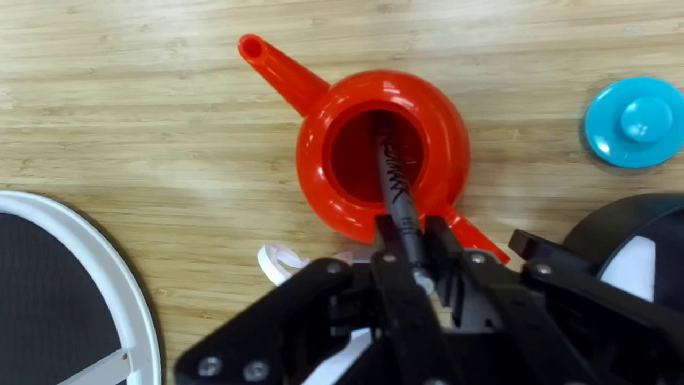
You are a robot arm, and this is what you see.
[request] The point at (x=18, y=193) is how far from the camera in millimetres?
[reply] 348 millimeters, roughly.
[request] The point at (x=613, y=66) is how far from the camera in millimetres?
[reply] 254 millimeters, roughly.
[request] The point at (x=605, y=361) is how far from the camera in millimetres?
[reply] 103 millimeters, roughly.
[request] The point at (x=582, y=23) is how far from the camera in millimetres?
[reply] 257 millimeters, roughly.
